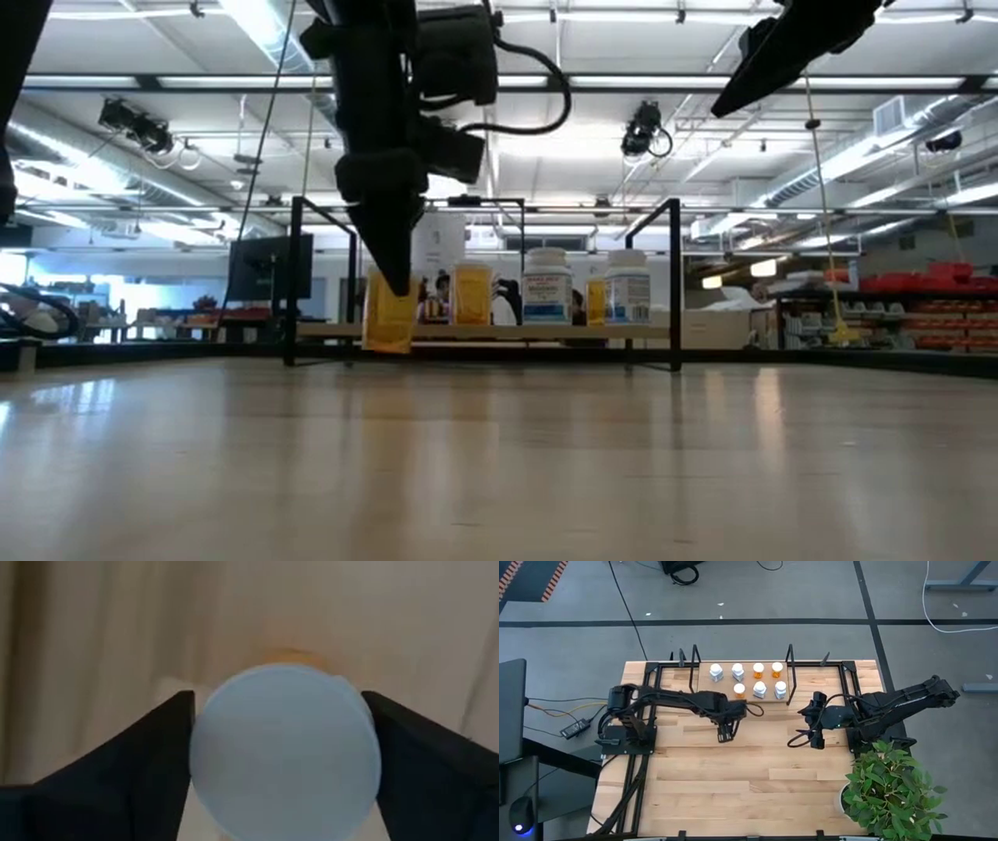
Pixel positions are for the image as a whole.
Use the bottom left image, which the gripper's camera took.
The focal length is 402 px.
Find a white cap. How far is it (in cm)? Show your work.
Location: (282, 758)
Opposite edges: (233, 676), (342, 840)
Apparent span = √((342 − 233)² + (840 − 676)²) = 197 px
Physical span ≈ 4.4 cm
Depth = focal length × physical span / apparent span = 402 × 4.4 / 197 = 9.0 cm
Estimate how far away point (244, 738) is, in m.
0.089
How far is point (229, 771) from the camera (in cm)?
9.0
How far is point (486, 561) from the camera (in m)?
0.159
